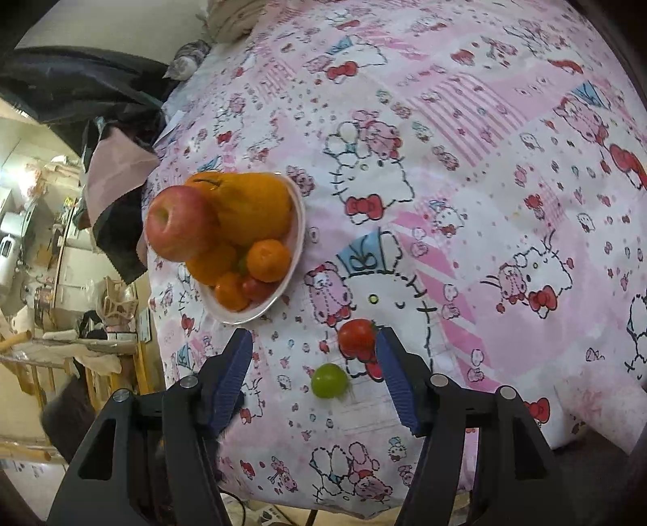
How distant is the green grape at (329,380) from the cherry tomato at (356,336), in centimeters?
4.7
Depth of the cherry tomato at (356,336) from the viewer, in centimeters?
20.0
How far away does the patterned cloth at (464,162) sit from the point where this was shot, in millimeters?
176
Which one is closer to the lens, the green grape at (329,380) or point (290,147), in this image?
green grape at (329,380)
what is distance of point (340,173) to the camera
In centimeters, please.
26.2
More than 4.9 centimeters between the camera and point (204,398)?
yes
